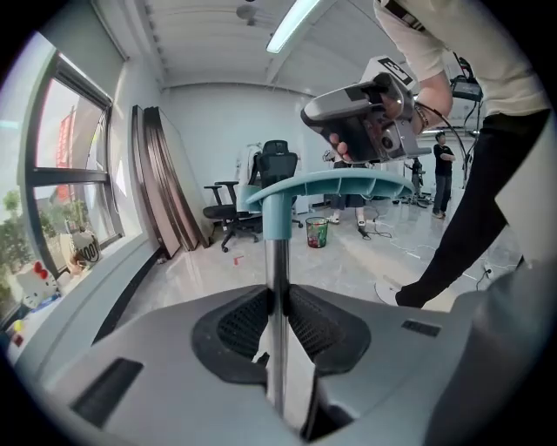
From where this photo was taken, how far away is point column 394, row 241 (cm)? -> 122.8 cm
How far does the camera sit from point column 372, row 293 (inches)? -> 27.1 in
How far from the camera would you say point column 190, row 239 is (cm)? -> 146.8 cm
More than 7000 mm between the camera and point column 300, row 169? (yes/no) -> no
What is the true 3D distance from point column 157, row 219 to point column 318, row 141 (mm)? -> 3532 mm
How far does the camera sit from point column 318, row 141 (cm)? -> 290.3 cm
